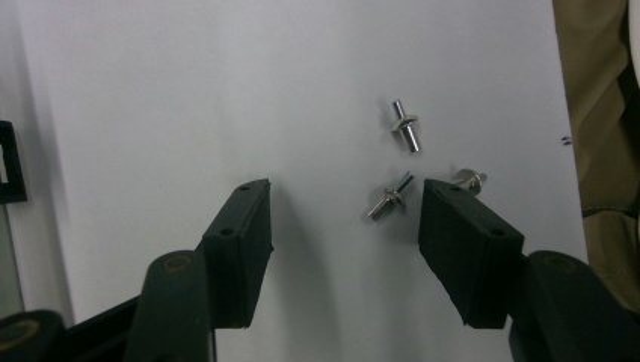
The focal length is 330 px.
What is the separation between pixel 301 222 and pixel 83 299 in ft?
0.264

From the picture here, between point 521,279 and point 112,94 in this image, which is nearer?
point 521,279

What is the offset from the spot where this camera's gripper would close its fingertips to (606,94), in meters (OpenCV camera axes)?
(0.114, -0.045, 0.027)

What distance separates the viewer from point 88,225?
0.370 ft

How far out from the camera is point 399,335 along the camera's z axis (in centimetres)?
11.1

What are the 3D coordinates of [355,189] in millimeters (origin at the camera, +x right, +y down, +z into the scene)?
(12, 3, 111)

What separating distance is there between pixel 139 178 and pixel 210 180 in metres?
0.025

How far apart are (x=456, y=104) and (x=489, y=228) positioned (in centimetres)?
5.6

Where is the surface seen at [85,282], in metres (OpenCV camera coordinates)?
(-0.082, 0.035, 0.113)

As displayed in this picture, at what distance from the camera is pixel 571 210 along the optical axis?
4.30 inches

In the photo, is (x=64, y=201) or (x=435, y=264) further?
(x=64, y=201)

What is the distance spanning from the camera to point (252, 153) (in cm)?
11.1

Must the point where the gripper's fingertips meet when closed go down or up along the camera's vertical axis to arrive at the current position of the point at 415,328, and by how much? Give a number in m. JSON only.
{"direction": "down", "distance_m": 0.042}

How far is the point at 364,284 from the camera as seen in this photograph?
0.111 meters

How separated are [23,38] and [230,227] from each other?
4.33 inches

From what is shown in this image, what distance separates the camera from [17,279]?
0.368 ft

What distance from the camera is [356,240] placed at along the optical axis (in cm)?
11.1

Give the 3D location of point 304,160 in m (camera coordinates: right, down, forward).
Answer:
(-0.005, -0.007, 0.111)

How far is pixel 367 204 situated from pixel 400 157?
0.019 metres

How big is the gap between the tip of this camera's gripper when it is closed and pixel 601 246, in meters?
0.129

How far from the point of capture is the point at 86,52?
0.112m

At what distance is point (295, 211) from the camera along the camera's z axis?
11.1cm

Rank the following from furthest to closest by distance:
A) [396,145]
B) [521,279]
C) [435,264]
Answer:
[396,145] → [435,264] → [521,279]

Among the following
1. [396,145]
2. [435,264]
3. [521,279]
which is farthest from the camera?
[396,145]

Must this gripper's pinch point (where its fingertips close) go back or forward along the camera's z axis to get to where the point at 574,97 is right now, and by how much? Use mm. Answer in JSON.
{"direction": "forward", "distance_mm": 30}

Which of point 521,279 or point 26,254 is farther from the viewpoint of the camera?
point 26,254

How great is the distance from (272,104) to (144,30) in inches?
2.02
